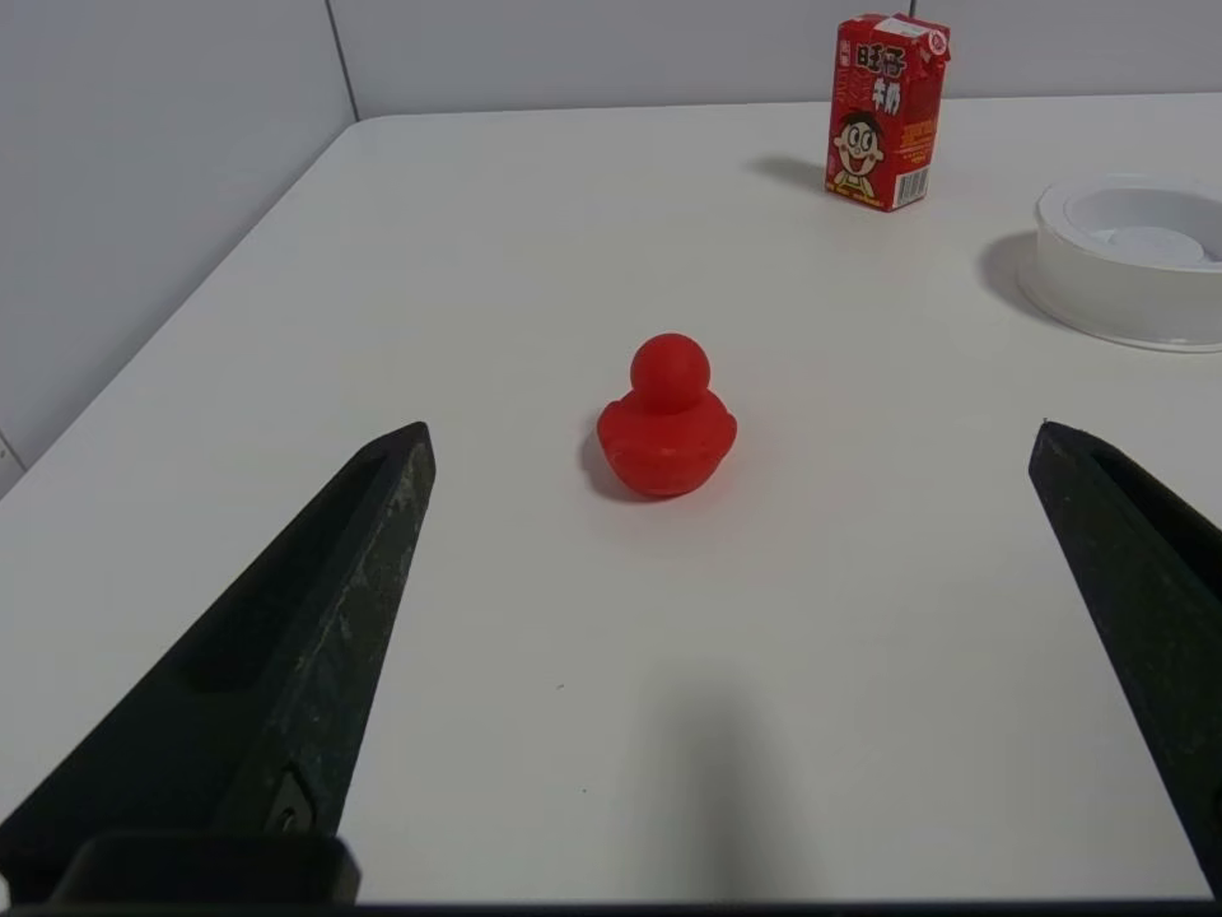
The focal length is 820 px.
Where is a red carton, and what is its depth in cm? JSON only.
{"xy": [889, 46], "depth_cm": 39.7}
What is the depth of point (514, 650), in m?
0.230
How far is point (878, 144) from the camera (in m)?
0.425
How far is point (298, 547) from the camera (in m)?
0.095
